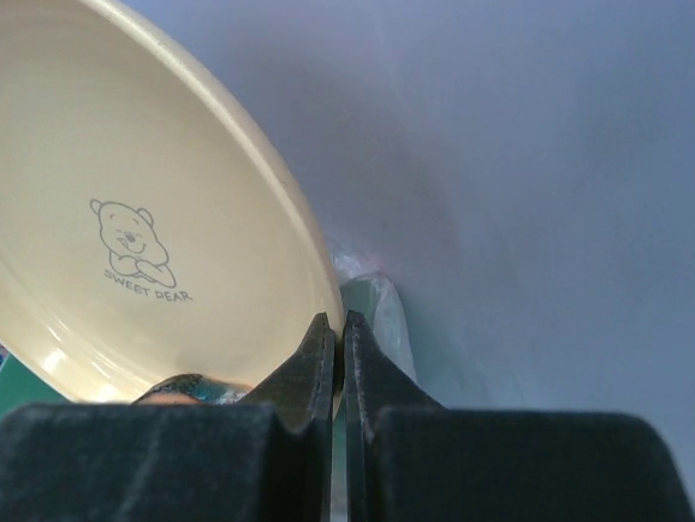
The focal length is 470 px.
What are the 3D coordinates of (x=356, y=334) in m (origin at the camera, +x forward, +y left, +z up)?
(0.120, -0.002, -0.019)

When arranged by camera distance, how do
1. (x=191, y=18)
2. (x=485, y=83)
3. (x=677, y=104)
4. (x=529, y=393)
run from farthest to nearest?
(x=529, y=393), (x=191, y=18), (x=485, y=83), (x=677, y=104)

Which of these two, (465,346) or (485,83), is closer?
(485,83)

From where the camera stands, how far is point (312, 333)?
0.398 feet

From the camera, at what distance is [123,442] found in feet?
0.11

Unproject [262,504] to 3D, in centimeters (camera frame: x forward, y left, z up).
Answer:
(3.4, 0.6, -1.8)

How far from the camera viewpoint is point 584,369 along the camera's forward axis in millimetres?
234

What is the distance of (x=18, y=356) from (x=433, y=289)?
0.21m

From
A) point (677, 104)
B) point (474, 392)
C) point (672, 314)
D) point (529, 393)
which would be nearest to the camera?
point (677, 104)

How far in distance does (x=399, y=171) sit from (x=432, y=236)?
0.04 meters

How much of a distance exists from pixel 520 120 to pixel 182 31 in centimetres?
16.7

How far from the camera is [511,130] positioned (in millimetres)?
168

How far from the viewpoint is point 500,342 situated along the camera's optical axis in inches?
10.15

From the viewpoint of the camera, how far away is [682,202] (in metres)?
0.15

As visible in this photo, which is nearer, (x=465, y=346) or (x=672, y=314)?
(x=672, y=314)

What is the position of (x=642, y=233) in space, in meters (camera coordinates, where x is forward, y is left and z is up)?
(0.167, -0.105, 0.010)

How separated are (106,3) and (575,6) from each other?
0.12m

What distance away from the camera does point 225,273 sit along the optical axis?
0.17m

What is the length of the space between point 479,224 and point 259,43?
0.410 feet

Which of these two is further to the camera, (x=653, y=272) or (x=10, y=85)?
(x=653, y=272)

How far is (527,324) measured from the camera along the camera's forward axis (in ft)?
0.77

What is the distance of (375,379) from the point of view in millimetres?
91

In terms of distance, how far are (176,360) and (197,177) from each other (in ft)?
0.33
